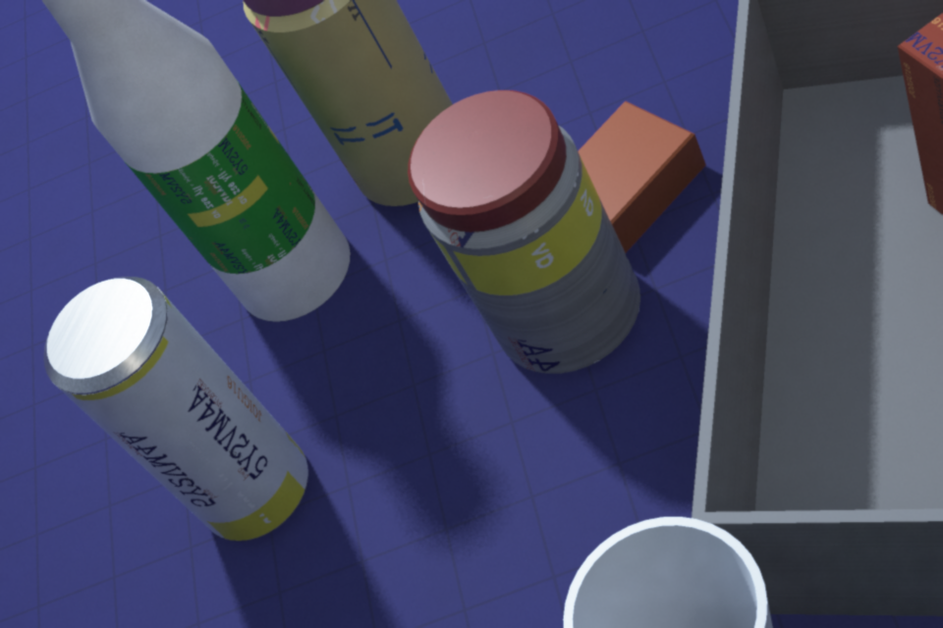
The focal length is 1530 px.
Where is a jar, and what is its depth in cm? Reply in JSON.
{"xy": [525, 231], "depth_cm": 57.9}
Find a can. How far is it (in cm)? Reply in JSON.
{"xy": [176, 407], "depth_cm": 58.8}
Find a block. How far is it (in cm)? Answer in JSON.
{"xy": [639, 168], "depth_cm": 67.7}
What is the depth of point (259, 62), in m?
0.850
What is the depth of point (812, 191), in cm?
66.3
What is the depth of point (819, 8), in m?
0.655
